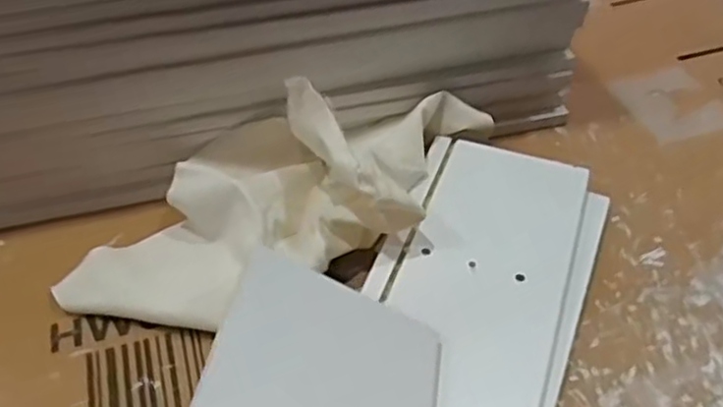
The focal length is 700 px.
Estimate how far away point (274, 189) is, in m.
0.436
